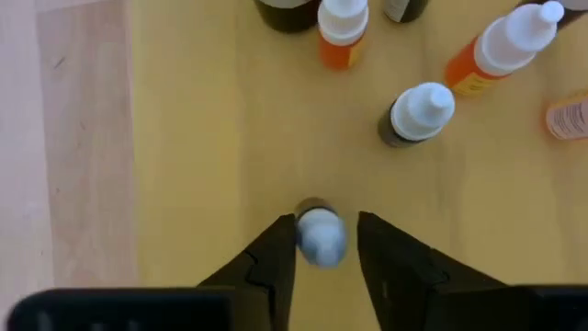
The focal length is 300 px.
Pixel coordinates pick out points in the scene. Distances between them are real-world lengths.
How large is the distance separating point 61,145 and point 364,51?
157 millimetres

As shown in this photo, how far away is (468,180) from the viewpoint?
0.420ft

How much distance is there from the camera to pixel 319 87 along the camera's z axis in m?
0.14

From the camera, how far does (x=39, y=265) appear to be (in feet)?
0.49

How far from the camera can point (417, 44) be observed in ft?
0.43

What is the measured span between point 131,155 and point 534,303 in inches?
6.19

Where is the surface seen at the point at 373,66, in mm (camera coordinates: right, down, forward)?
(35, -46, 134)

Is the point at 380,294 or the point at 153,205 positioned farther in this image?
the point at 153,205

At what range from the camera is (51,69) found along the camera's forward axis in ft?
0.50

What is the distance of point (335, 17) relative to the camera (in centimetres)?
9.8

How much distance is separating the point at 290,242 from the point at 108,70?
133mm

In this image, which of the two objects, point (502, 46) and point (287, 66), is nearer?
point (502, 46)

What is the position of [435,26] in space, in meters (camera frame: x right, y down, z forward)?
(0.062, -0.064, 0.132)

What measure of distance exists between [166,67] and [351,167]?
0.333ft

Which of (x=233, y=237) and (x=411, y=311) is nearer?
(x=411, y=311)

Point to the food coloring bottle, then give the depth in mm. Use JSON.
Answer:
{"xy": [320, 235], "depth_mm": 97}

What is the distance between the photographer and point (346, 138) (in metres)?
0.13

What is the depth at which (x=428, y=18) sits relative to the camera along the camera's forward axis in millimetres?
132
